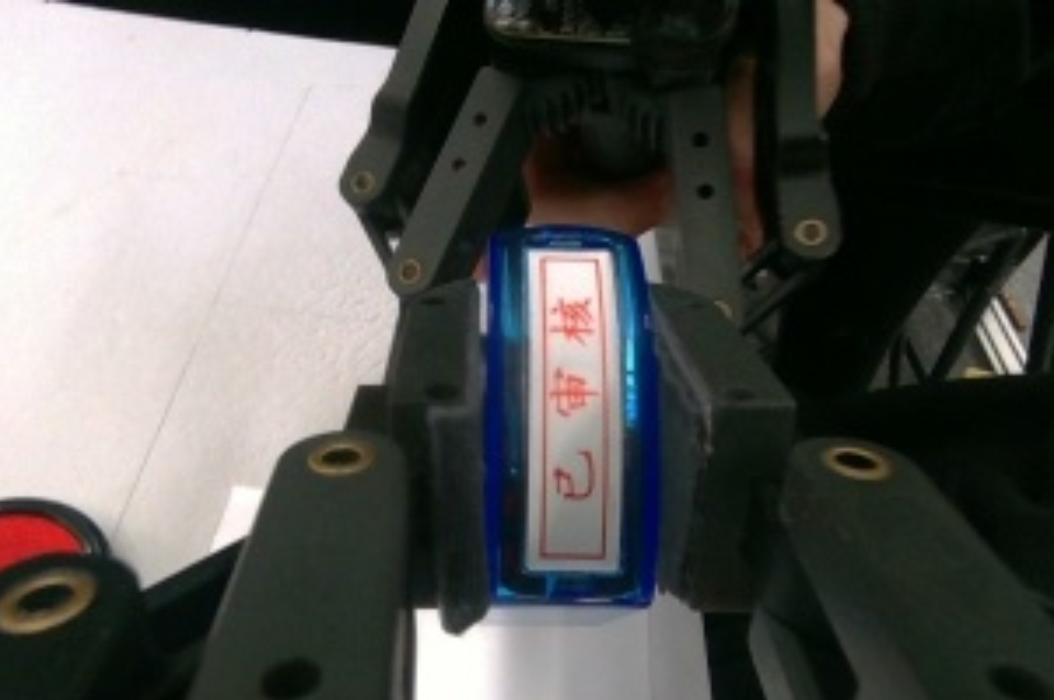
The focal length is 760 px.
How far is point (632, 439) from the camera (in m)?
0.101
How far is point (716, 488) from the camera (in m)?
0.088
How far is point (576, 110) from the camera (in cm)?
16.7
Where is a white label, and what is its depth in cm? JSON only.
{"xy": [572, 516], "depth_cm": 10.0}
